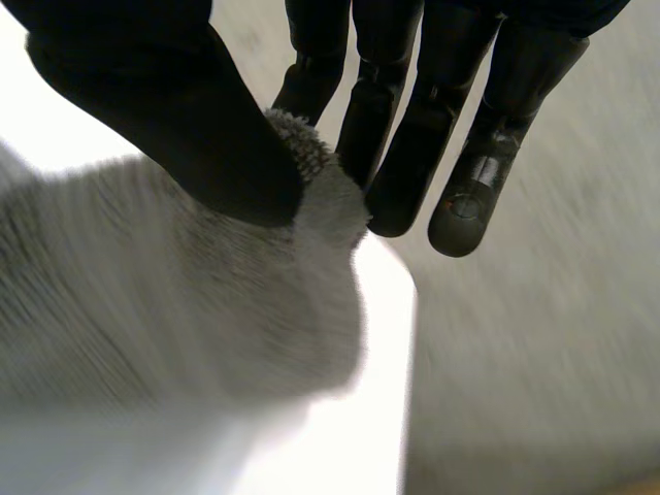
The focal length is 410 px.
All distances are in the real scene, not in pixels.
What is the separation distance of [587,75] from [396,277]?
1.195ft

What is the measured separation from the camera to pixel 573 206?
1.892 feet

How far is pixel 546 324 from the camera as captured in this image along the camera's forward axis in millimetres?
656

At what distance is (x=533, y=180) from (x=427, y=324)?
0.290m

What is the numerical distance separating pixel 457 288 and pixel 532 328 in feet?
0.459

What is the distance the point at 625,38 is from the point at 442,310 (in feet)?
1.469

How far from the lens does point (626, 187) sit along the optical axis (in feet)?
1.804

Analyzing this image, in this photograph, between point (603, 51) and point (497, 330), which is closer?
point (603, 51)

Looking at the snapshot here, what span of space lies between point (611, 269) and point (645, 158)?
165mm

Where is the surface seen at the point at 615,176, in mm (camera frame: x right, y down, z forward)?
(394, -92, 549)

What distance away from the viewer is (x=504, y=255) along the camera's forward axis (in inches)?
24.82

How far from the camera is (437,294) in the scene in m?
0.682

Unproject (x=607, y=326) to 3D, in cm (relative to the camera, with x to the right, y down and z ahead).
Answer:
(44.1, 12.9, 63.0)

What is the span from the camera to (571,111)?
53.2 cm

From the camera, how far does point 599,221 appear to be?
57.5 cm

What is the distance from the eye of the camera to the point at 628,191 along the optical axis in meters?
0.551

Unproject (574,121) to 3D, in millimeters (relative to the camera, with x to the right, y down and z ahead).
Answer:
(331, -164, 535)

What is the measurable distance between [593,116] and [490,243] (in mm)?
218

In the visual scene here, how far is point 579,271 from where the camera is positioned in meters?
0.610
